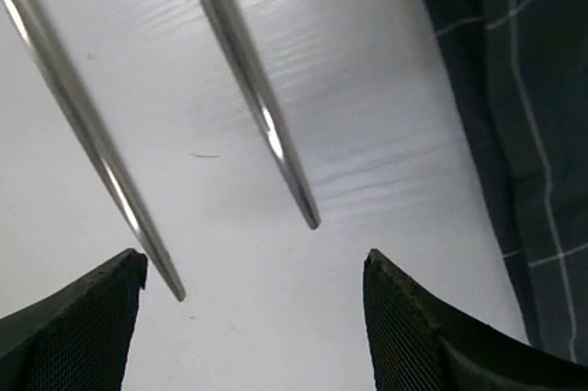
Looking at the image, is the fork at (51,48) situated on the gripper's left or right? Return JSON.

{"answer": "left"}

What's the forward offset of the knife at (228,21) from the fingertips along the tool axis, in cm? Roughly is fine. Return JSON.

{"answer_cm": 9}

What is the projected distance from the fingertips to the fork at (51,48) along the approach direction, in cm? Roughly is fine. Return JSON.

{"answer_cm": 10}

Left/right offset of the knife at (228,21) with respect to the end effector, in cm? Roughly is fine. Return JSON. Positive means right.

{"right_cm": -1}

